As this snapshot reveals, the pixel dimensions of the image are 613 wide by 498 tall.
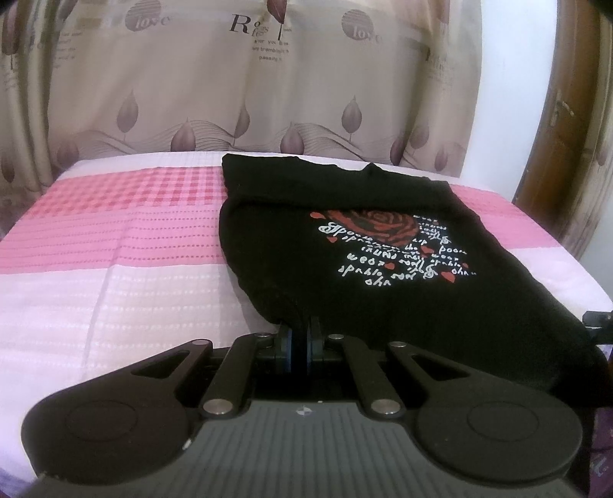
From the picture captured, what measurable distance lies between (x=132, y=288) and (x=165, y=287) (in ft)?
0.111

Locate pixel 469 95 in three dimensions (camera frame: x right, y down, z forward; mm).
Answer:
(460, -439, 592)

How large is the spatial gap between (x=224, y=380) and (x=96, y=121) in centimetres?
65.4

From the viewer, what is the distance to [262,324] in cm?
23.4

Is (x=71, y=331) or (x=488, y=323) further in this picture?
(x=488, y=323)

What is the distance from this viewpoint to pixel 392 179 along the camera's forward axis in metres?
0.535

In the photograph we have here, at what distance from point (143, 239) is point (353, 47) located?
565mm

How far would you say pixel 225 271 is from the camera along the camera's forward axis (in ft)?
0.923

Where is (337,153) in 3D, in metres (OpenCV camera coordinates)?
(0.084, -0.246, 0.655)

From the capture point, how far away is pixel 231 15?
1.312ft

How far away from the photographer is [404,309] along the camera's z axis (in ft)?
0.837

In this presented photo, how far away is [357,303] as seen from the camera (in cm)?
25.9

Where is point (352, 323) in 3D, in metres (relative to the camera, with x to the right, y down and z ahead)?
(0.043, 0.059, 0.239)

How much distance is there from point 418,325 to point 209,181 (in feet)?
1.261

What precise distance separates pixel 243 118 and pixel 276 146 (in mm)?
102

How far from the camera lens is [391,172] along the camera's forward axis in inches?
22.92

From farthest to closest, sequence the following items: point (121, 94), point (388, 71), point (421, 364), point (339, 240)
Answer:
point (388, 71), point (121, 94), point (339, 240), point (421, 364)

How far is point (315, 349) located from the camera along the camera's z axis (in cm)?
9.8

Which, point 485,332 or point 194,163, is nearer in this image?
point 485,332

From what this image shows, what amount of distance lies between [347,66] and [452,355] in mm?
594

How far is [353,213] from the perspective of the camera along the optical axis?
41.4 cm

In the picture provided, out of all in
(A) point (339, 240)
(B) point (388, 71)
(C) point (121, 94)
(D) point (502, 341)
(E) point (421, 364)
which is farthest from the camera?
(B) point (388, 71)

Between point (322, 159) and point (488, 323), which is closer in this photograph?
point (488, 323)
